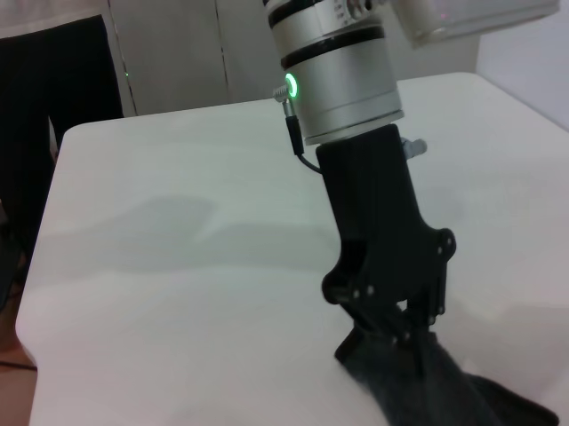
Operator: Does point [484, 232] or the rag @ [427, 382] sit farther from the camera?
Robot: point [484, 232]
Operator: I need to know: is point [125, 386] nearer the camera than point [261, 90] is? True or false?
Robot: true
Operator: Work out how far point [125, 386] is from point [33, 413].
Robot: about 5.8 centimeters
